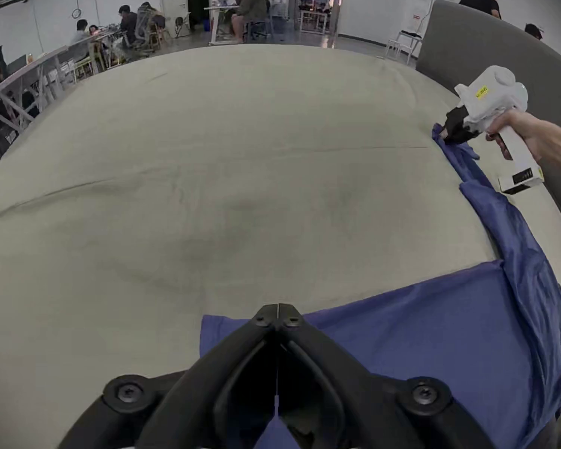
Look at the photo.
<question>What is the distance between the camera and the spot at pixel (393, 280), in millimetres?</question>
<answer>180 millimetres</answer>
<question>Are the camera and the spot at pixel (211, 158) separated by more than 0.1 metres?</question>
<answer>Yes</answer>
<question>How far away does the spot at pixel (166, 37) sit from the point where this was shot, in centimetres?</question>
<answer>323.8 centimetres</answer>
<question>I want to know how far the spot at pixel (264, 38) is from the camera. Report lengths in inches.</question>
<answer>127.8 inches</answer>
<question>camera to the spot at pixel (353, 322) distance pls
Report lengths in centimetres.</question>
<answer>15.8 centimetres</answer>
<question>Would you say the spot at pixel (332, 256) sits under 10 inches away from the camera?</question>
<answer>Yes</answer>
